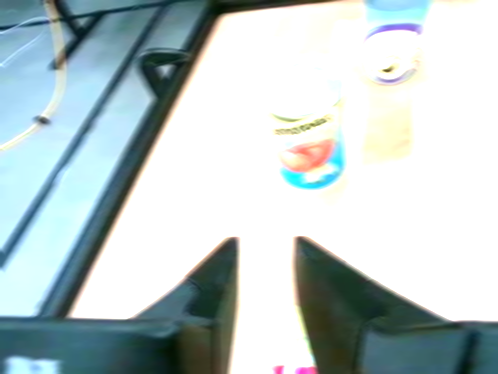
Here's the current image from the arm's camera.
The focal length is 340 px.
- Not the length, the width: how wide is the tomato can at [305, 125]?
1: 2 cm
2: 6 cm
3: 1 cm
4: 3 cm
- 2: 6 cm
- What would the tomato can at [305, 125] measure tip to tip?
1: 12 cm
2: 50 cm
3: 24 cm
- 1: 12 cm
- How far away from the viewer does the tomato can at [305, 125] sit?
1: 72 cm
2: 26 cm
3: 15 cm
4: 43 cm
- 2: 26 cm
